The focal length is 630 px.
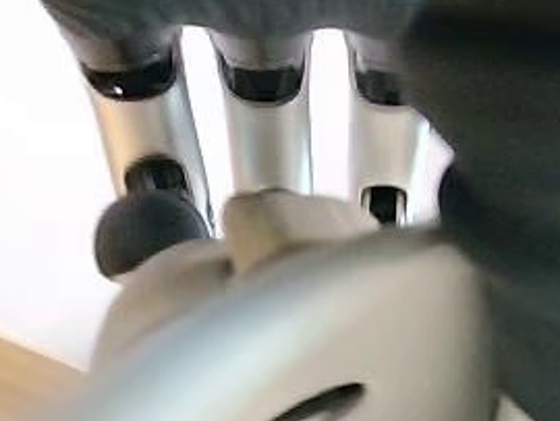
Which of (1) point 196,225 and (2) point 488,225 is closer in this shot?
(2) point 488,225

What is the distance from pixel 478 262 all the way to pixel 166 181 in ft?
0.304

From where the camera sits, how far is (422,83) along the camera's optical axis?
59 millimetres

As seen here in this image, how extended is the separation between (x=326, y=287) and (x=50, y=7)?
0.203 feet

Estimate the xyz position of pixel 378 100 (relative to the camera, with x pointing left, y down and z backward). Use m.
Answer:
(-0.019, -0.020, -0.124)

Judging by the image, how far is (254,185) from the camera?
0.146 metres

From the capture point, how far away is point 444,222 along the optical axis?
0.213ft

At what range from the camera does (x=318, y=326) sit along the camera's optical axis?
2.53 inches

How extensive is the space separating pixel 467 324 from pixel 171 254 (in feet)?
0.159

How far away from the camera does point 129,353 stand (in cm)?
7.6

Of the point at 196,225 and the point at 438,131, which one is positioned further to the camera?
the point at 196,225

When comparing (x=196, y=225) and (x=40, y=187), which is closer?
(x=196, y=225)

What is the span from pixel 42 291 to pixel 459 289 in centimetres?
12.2

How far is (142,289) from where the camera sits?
9.4 cm

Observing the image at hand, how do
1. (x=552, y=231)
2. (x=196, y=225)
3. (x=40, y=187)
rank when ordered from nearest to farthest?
(x=552, y=231)
(x=196, y=225)
(x=40, y=187)

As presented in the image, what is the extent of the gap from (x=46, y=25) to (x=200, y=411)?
14.3 centimetres

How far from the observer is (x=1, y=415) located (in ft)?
0.339

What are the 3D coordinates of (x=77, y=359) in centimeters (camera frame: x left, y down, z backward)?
(5.1, 3.8, -15.6)

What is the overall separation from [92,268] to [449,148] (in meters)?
0.126

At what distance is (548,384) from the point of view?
0.194ft

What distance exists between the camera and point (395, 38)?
7.0cm

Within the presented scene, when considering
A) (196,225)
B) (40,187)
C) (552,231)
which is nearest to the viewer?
(552,231)

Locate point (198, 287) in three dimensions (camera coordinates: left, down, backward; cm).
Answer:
(1.1, 1.0, -8.3)
